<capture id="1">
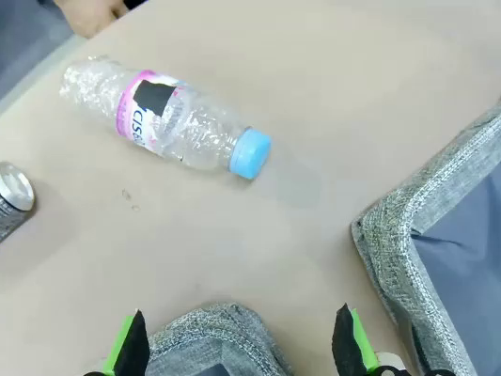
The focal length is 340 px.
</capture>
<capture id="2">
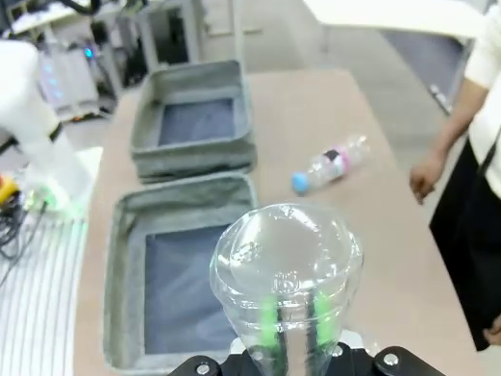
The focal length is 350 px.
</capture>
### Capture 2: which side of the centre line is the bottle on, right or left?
right

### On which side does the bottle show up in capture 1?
left

